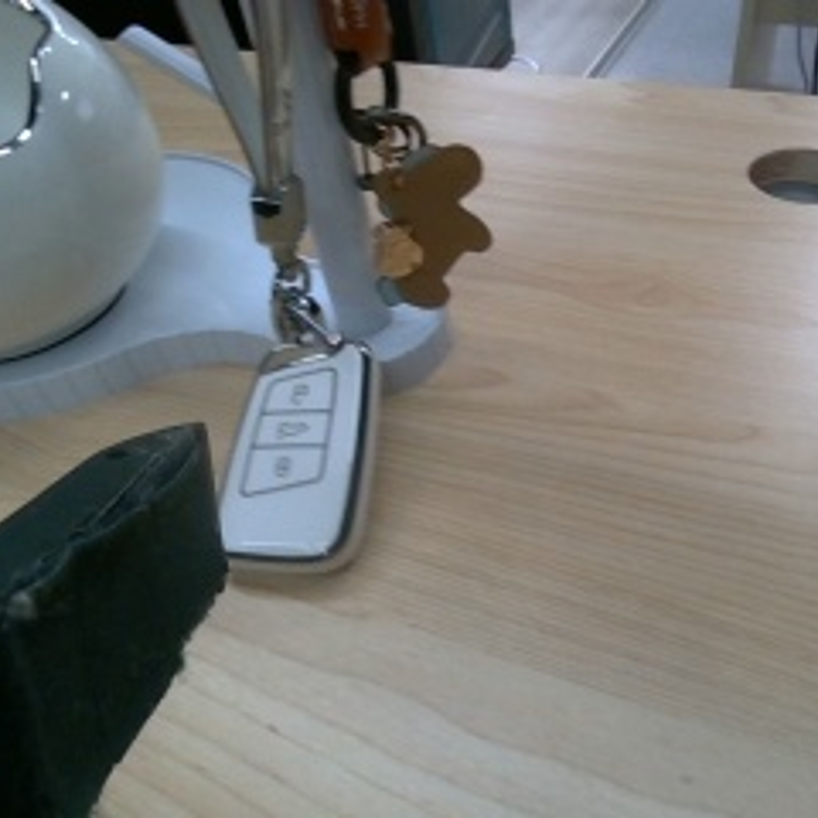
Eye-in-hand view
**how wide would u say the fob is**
3.9 centimetres

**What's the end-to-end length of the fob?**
6.4 centimetres

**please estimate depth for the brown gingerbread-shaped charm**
22.1 centimetres

